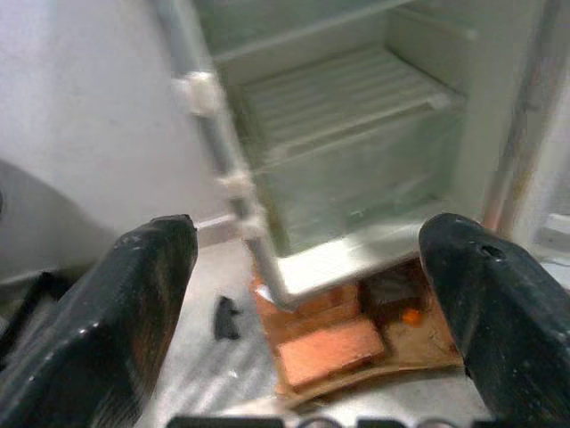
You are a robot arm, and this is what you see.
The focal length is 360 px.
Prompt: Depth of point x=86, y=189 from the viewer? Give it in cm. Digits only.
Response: 91.2

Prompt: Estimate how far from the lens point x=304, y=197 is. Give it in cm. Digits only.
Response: 62.7

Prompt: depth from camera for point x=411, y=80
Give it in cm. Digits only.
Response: 60.6

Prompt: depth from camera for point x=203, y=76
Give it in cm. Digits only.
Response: 35.8

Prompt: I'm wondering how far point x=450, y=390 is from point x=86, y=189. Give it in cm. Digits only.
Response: 94.9

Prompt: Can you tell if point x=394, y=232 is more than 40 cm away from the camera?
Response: Yes

